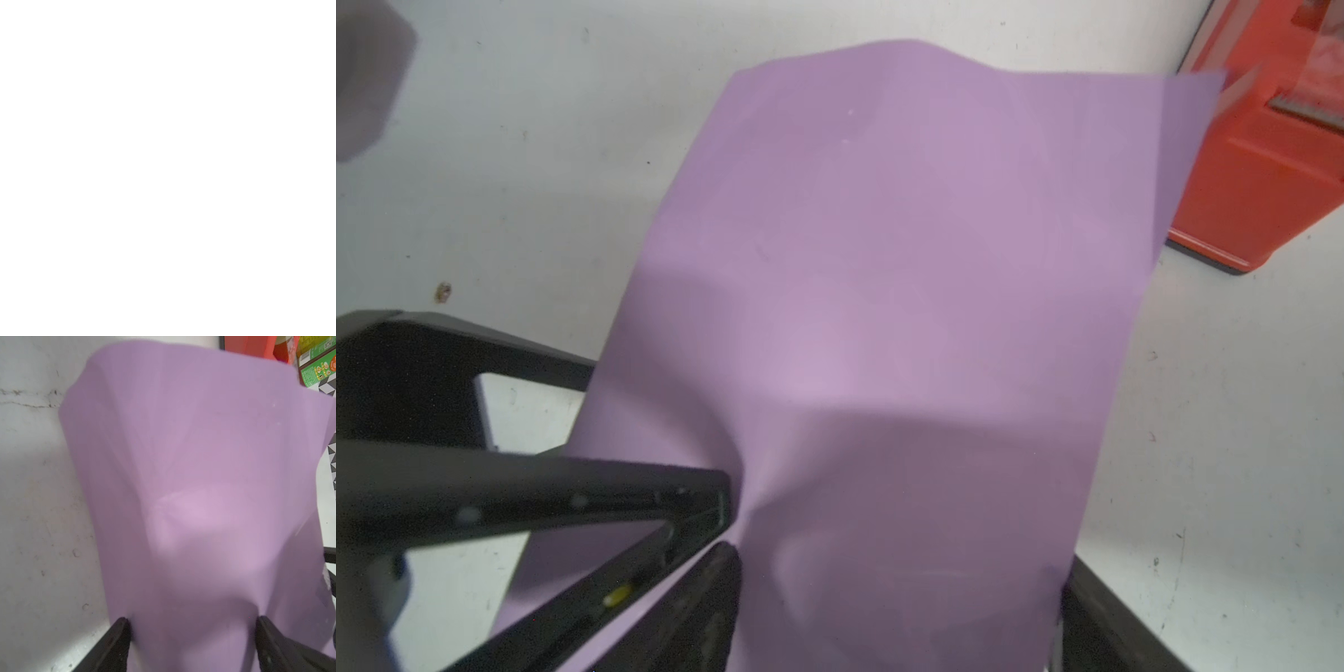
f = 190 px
how far should the hand go to the side and up or down to be in front of the paper near (204, 467)
0.8 centimeters right and 7.2 centimeters up.
how far away is the paper near (204, 467) from the camera in this shot
Approximately 6.5 centimeters.
